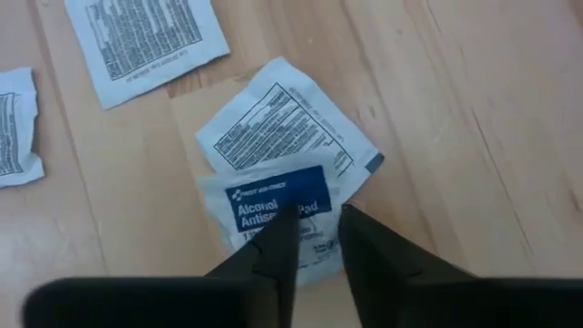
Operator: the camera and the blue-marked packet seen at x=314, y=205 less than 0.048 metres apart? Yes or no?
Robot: no
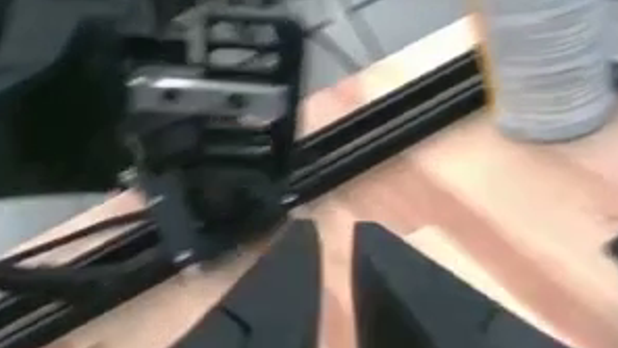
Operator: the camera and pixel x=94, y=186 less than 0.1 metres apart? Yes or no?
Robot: no
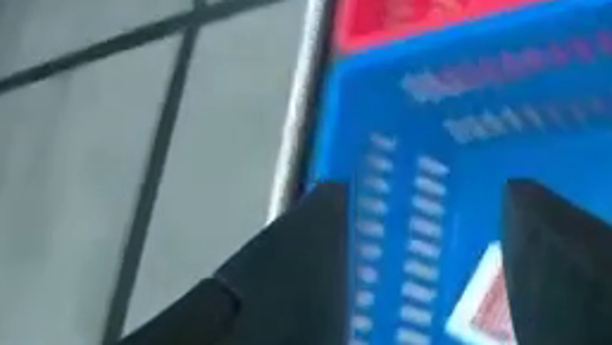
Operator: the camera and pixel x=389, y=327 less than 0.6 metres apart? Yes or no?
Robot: yes
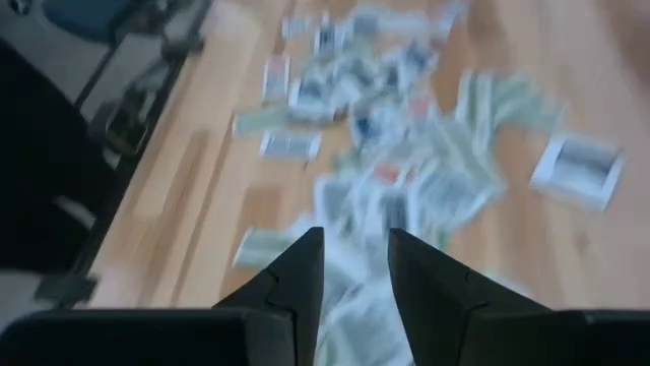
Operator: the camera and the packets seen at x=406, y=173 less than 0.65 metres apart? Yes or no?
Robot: yes
